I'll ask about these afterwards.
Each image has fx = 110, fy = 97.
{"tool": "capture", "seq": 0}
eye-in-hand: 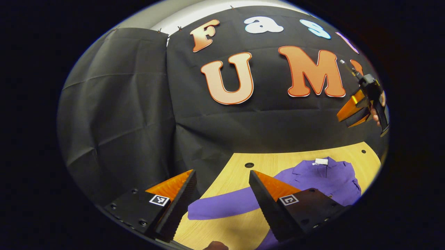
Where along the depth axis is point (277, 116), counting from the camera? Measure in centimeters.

59.7

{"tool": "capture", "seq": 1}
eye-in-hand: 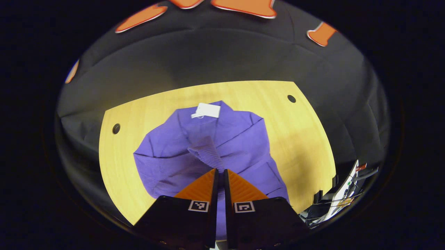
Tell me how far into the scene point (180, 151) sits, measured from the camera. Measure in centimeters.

29.5

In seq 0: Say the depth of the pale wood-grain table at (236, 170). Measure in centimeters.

61.6

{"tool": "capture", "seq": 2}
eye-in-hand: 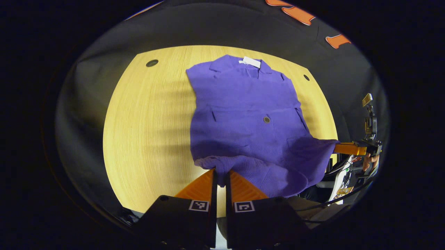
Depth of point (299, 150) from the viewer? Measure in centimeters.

28.6

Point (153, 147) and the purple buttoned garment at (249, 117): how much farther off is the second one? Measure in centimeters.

6.3

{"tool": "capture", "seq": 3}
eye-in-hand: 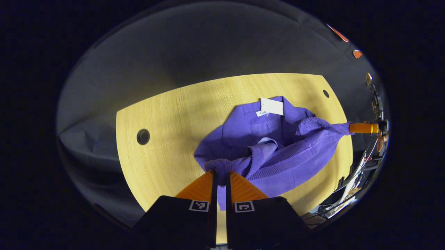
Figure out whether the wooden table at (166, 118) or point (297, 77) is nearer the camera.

wooden table at (166, 118)

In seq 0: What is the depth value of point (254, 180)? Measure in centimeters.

12.3

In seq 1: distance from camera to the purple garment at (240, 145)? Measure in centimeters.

29.9

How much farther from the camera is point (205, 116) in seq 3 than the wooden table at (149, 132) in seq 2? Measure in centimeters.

6.8

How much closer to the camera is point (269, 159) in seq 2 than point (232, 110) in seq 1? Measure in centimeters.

9.1

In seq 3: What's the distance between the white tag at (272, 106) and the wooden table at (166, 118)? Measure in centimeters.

36.1

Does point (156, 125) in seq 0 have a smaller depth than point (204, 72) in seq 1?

No

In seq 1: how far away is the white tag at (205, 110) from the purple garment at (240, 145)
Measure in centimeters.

17.1

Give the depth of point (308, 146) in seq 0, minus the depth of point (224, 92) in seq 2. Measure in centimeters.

22.2

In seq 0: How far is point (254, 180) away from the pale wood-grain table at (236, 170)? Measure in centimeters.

54.0

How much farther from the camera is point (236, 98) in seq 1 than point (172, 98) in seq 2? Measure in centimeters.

8.9

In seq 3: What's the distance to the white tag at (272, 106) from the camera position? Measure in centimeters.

34.4

